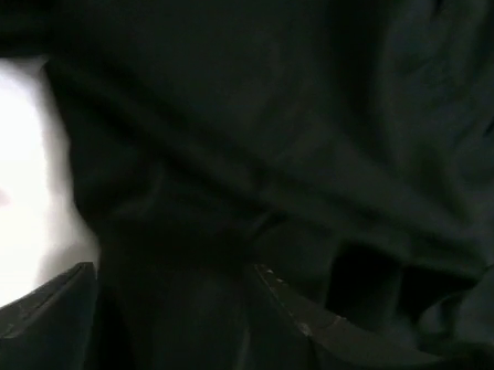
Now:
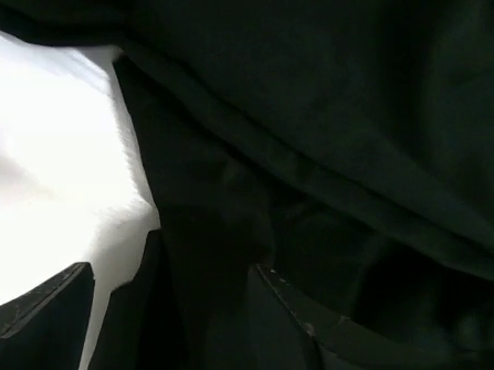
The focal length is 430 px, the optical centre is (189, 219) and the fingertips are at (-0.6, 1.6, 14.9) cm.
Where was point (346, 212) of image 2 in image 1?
[303, 216]
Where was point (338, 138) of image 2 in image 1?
[294, 141]
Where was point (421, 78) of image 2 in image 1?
[374, 74]
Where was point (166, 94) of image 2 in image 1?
[101, 103]
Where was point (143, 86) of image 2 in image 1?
[75, 96]
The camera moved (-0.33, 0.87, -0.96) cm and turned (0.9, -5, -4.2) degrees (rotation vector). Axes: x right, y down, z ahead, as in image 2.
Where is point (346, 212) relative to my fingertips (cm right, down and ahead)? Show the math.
Same point in image 1: (303, 216)
Lens distortion: small
Corrected for the turn = (303, 216) rotated by (-0.9, 5, 4.2) degrees = (344, 233)
Shift in y = 233 - 212 = 21 px
Pixels from centre = 233 - 219 = 14 px
Depth = (focal length · move down - pixels from centre · move ahead) / shift = (430 · 0.87 - 14 · (-0.96)) / 21 = (374.1 - (-13.44)) / 21 = 387.54 / 21 = 18.5 cm
Right of the camera = (x - centre x) · depth / focal length = (346 - 189) · 18.5 / 430 = 6.8 cm
Down from the camera = (y - centre y) · depth / focal length = (212 - 219) · 18.5 / 430 = -0.3 cm
From the fingertips = (right, down, depth) - fingertips = (6.8, -0.3, 18.5) - (-0.6, 1.6, 14.9) = (7.4, -1.9, 3.6) cm
Between the fingers? no
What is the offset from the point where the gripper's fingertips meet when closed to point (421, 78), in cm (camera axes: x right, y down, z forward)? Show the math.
Same point in image 1: (374, 74)
Lens distortion: small
Corrected for the turn = (374, 74) rotated by (-0.9, 5, 4.2) degrees = (430, 91)
Shift in y = 91 - 78 = 13 px
Pixels from centre = 91 - 219 = -128 px
Depth = (focal length · move down - pixels from centre · move ahead) / shift = (430 · 0.87 - (-128) · (-0.96)) / 13 = (374.1 - 122.88) / 13 = 251.22 / 13 = 19.3 cm
Right of the camera ≈ 10.6 cm
Down from the camera ≈ -6.4 cm
From the fingertips = (right, down, depth) - fingertips = (10.6, -6.4, 19.3) - (-0.6, 1.6, 14.9) = (11.2, -8.0, 4.4) cm
Between the fingers? no
